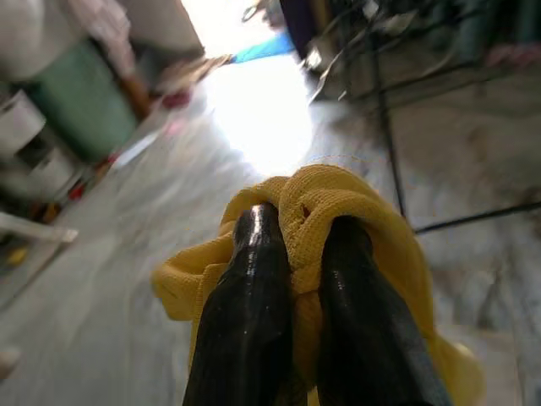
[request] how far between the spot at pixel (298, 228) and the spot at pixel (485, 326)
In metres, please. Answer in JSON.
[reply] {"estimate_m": 0.896}
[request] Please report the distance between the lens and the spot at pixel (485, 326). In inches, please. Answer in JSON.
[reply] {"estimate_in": 30.5}
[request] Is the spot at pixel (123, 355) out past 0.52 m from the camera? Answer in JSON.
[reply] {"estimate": true}
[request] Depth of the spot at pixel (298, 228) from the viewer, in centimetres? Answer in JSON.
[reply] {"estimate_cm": 7.0}
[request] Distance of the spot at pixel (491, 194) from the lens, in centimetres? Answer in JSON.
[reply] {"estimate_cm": 96.7}
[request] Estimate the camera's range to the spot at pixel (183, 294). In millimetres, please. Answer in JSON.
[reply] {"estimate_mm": 103}
